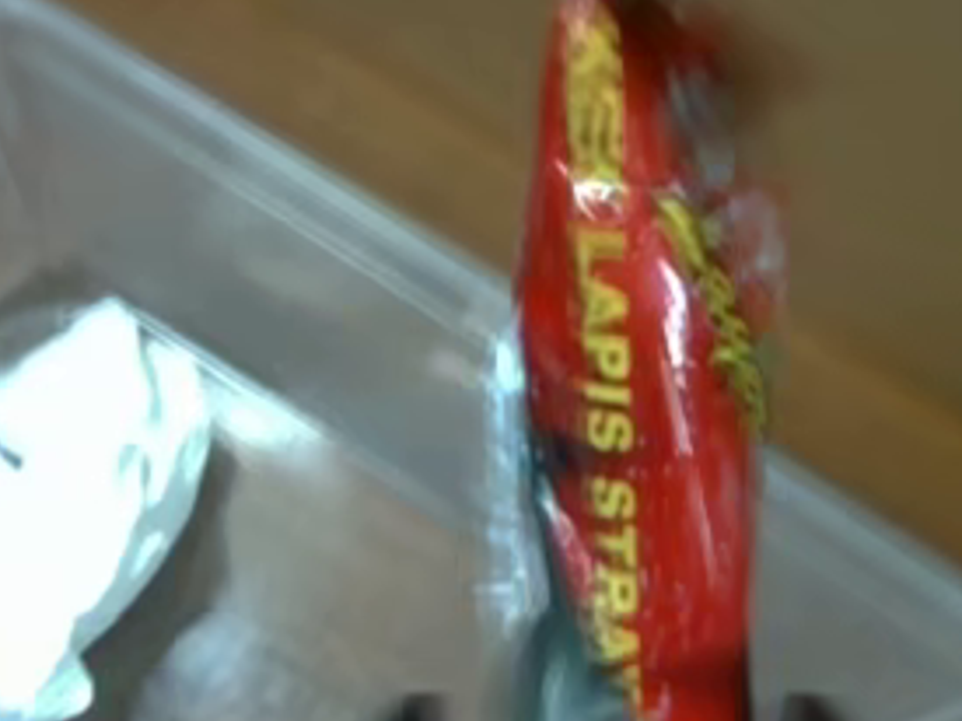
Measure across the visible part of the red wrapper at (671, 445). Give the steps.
Real size ≈ 1.7 cm
Edge pixels: (533, 439), (757, 449)
Size in pixels = sqrt((757 - 533)^2 + (449 - 439)^2) = 224 px
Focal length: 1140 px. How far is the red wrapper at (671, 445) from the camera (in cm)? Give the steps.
Distance = focal length * real size / size in pixels = 1140 * 1.7 / 224 = 8.7 cm
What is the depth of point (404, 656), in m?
0.317
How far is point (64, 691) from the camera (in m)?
0.276
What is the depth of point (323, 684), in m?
0.308
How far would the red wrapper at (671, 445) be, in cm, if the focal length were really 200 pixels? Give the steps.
Distance = focal length * real size / size in pixels = 200 * 1.7 / 224 = 1.5 cm
